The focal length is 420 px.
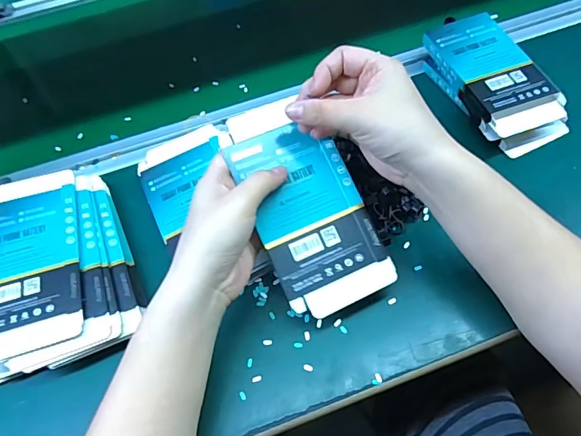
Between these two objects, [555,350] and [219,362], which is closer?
[555,350]

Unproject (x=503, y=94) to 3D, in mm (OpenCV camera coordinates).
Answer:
(208, -120, 409)

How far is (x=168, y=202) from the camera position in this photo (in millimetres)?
415

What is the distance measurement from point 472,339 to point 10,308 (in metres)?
0.372

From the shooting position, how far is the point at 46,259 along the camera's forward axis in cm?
36.8

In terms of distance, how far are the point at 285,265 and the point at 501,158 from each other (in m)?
0.258

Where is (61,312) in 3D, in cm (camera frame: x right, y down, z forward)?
(-18.2, 7.5, 34.1)

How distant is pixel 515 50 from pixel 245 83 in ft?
0.976

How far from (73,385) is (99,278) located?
0.299ft

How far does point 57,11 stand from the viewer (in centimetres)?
65.6

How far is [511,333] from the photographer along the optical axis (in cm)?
32.8

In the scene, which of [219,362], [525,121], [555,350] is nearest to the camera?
[555,350]

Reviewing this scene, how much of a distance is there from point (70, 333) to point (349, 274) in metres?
0.223

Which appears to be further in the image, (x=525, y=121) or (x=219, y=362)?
(x=525, y=121)

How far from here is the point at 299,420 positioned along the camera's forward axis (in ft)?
1.045

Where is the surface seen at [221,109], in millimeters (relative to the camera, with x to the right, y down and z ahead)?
(-79, -124, 491)

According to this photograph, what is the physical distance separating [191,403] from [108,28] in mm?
545

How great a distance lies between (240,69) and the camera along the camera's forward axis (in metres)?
0.524

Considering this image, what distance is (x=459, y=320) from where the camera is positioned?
346 millimetres

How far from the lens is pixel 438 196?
307 millimetres

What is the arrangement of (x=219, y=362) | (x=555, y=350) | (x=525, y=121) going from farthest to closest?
(x=525, y=121)
(x=219, y=362)
(x=555, y=350)

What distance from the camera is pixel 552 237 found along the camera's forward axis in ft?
0.941

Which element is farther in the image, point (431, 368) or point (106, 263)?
point (106, 263)
